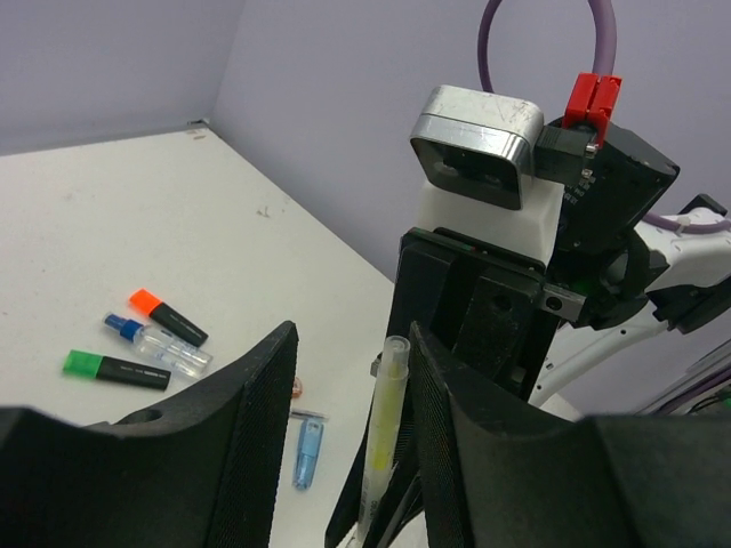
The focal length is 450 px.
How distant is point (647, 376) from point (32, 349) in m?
0.882

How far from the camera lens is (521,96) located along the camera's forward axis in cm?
68.2

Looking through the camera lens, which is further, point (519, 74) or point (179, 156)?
point (179, 156)

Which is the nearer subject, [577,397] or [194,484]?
[194,484]

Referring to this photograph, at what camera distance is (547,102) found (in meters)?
0.668

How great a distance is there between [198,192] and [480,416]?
791 mm

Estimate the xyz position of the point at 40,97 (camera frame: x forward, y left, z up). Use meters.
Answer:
(0.657, 0.496, 0.268)

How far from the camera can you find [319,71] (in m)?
0.827

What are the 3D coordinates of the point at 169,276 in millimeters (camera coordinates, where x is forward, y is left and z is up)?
(620, 284, 1)

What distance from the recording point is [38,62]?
0.622 meters

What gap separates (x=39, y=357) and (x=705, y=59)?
868 millimetres

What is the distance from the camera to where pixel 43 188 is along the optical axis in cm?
62.1

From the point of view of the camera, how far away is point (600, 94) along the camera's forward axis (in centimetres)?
14.6

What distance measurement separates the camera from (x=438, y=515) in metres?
0.074

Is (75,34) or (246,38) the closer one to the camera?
(75,34)

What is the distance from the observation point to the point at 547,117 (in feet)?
2.212

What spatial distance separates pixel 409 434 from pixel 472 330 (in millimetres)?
49

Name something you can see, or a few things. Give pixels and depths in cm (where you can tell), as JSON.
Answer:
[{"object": "orange-capped highlighter", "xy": [167, 319], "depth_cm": 55.4}, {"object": "blue-capped clear bottle", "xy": [157, 344]}]
